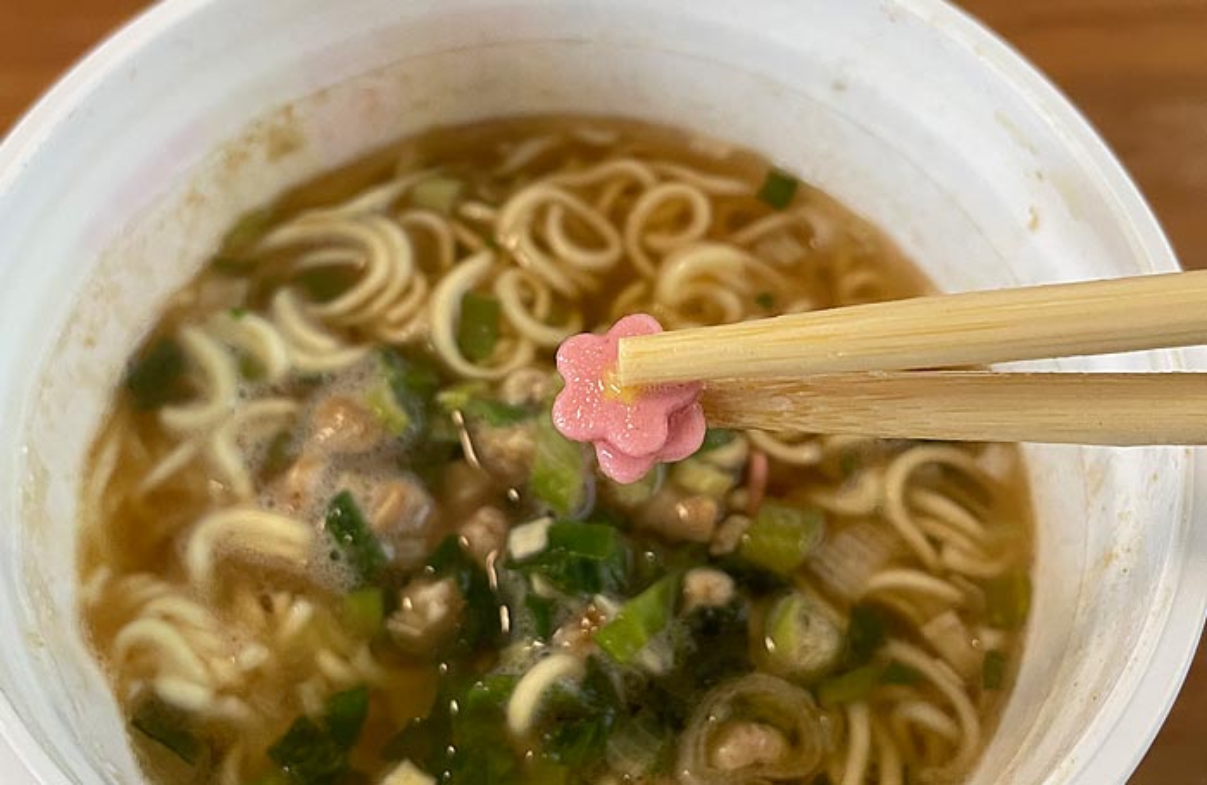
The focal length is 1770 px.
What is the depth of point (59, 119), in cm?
18.1
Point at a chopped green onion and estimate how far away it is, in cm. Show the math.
Pixel: (581, 559)
Opposite edges: (514, 565), (630, 559)
Size in pixels = sqrt((630 - 514)^2 + (565 - 559)^2) = 116 px
Physical size ≈ 1.3 cm
Depth = focal length * physical size / size in pixels = 1770 * 1.3 / 116 = 19.8 cm
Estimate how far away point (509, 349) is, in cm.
21.2
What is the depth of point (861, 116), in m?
0.202
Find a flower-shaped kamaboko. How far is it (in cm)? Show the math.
Pixel: (625, 409)
Opposite edges: (564, 342), (676, 459)
Size in pixels = sqrt((676 - 564)^2 + (459 - 342)^2) = 162 px
Physical size ≈ 1.5 cm
Depth = focal length * physical size / size in pixels = 1770 * 1.5 / 162 = 16.4 cm
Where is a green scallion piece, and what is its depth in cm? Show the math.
Pixel: (356, 539)
Opposite edges: (335, 496), (376, 580)
Size in pixels = sqrt((376 - 335)^2 + (580 - 496)^2) = 93 px
Physical size ≈ 1.0 cm
Depth = focal length * physical size / size in pixels = 1770 * 1.0 / 93 = 19.0 cm
